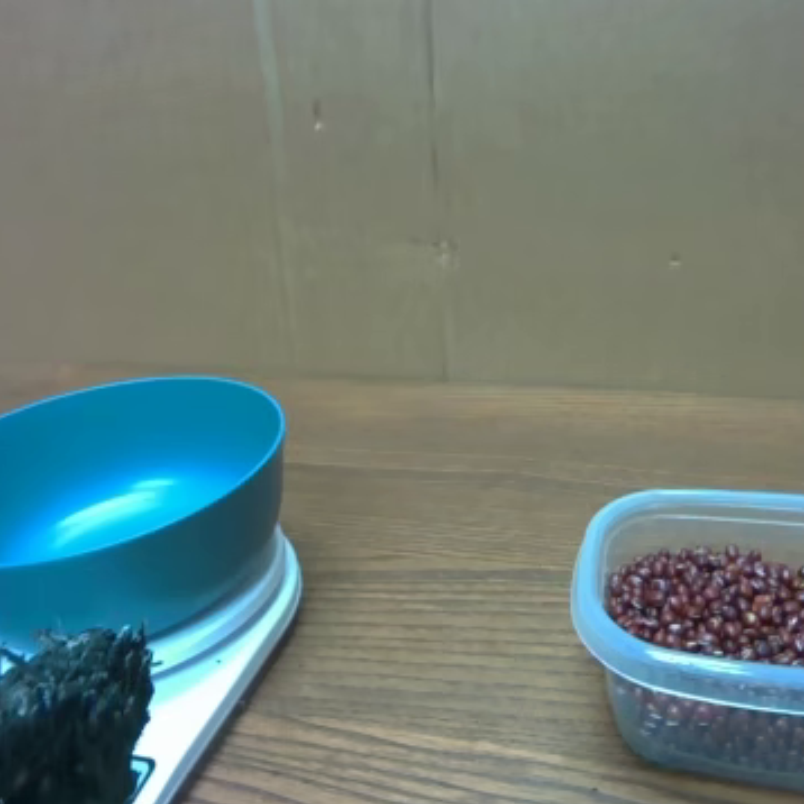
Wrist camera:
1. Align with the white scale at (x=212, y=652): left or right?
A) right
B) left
B) left
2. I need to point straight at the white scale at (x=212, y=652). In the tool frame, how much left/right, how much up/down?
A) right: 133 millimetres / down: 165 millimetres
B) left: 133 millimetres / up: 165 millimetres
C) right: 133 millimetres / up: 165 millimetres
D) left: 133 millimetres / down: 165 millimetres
D) left: 133 millimetres / down: 165 millimetres
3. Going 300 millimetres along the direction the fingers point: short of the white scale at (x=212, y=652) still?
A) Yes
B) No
B) No
